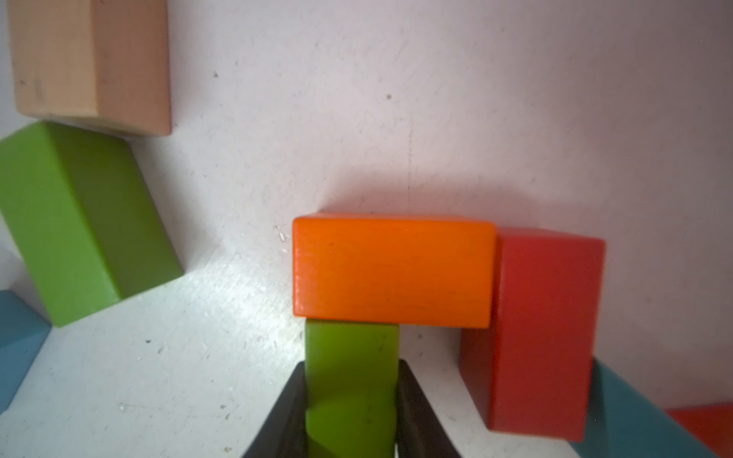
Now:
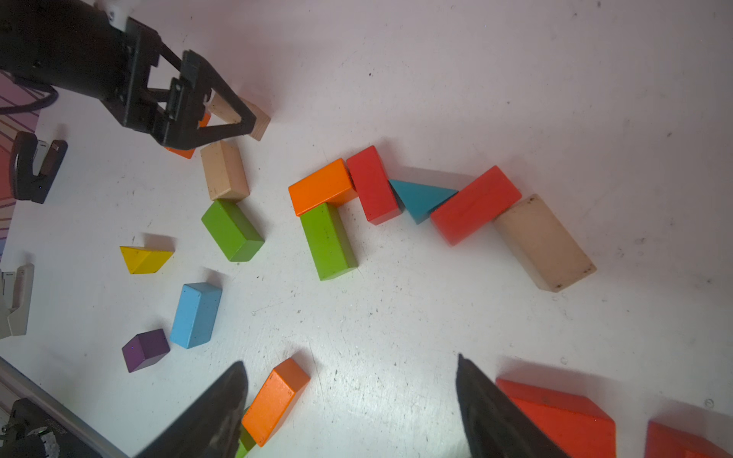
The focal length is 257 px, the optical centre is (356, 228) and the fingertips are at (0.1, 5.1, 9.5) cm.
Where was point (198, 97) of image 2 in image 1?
out of view
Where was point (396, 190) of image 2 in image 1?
[601, 394]
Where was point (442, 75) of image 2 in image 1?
out of view
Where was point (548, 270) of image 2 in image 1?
out of view
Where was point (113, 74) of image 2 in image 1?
out of view
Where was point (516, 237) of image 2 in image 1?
out of view
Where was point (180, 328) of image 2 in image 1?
out of view
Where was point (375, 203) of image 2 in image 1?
[531, 399]
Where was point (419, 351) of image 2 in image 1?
out of view
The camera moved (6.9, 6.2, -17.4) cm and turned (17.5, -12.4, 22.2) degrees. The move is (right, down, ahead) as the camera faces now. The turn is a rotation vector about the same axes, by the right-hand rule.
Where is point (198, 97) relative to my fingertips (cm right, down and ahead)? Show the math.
Match in image 1: out of view, so can't triangulate
Depth by eye ≈ 21.0 cm
Right of the camera ≈ -12.9 cm
Down from the camera ≈ -10.0 cm
From the fingertips = (right, down, depth) − fingertips = (-12.9, -10.0, 21.0) − (0.1, 5.1, 9.5) = (-13.0, -15.1, 11.5) cm
Would the fingertips close on that exact spot? no
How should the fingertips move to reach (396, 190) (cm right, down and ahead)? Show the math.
Match in image 1: (601, 394)
Lens distortion: small
With the camera's turn undone = (601, 394) rotated by (-17.5, 12.4, -22.2) degrees = (955, 423)
Parallax in x = 955 − 396 = 559 px
Pixels from centre = 955 − 356 = 599 px
Depth = (focal length × move right − pixels from centre × move ahead) / parallax = (257 × 6.9 − 599 × (-17.4)) / 559 = (1773.3 − (-10422.6)) / 559 = 12195.9 / 559 = 21.8 cm
Right of the camera ≈ 3.4 cm
Down from the camera ≈ -3.0 cm
From the fingertips = (right, down, depth) − fingertips = (3.4, -3.0, 21.8) − (0.1, 5.1, 9.5) = (3.3, -8.1, 12.3) cm
Would the fingertips close on that exact spot? no
